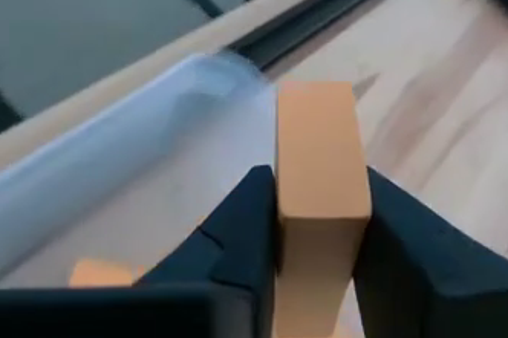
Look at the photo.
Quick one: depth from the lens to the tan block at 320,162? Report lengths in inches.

3.4 inches

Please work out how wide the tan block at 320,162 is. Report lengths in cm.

1.5 centimeters

